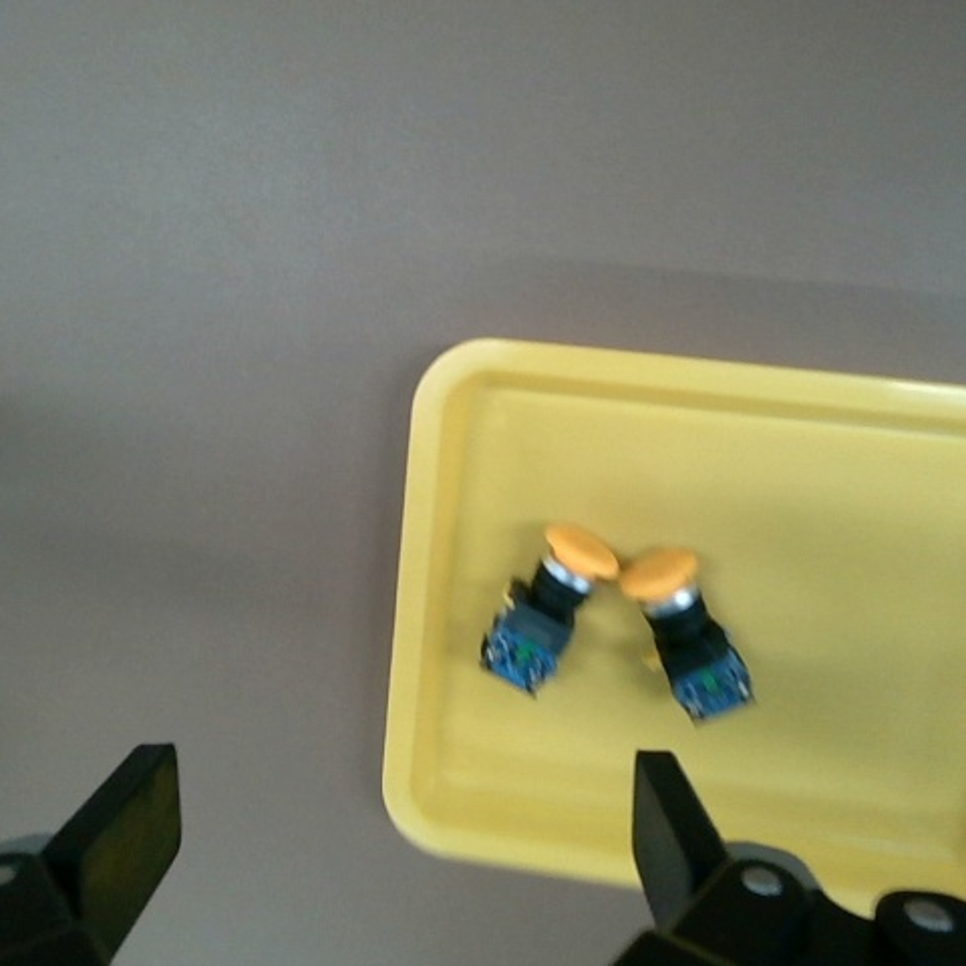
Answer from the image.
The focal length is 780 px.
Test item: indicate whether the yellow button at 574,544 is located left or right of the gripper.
The yellow button at 574,544? right.
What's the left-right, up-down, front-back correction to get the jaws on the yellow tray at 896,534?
The fingertips need to go 8.7in to the right, 0.5in up and 8.2in forward.
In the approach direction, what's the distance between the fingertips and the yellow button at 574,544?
Around 8.4in to go.
